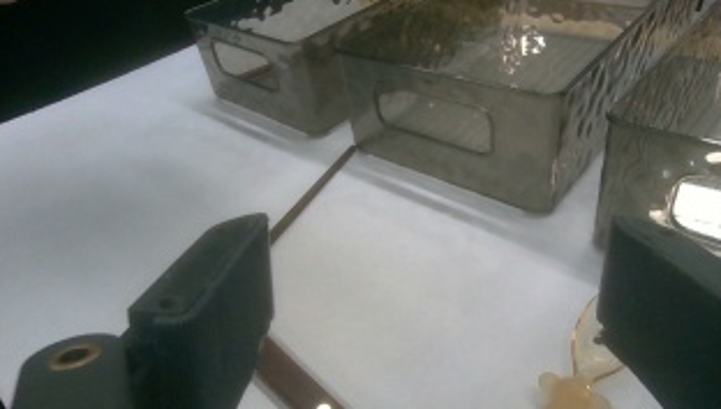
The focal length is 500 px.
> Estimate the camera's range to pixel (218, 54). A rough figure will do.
about 43 cm
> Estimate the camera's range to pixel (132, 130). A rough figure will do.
about 45 cm
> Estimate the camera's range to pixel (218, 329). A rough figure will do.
about 7 cm
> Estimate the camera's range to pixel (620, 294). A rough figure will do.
about 9 cm
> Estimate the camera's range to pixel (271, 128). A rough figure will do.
about 41 cm
